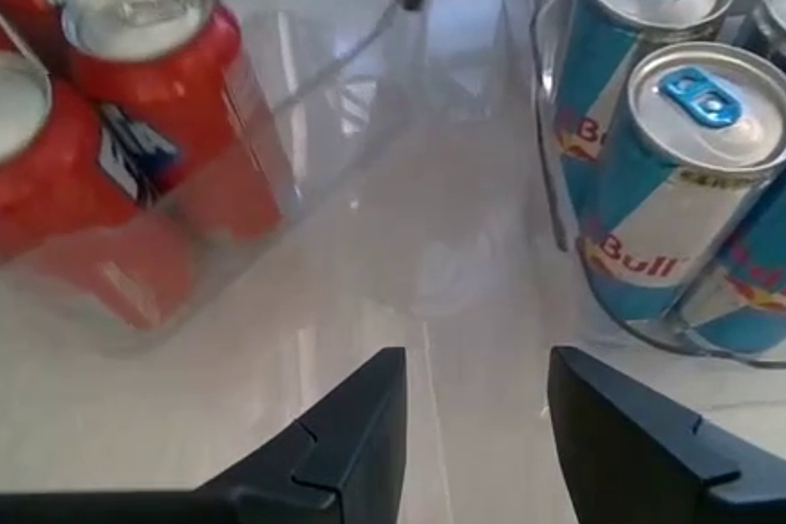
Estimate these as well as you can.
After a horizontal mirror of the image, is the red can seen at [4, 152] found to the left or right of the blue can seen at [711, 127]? right
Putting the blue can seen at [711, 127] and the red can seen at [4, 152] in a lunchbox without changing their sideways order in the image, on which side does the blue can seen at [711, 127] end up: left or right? right
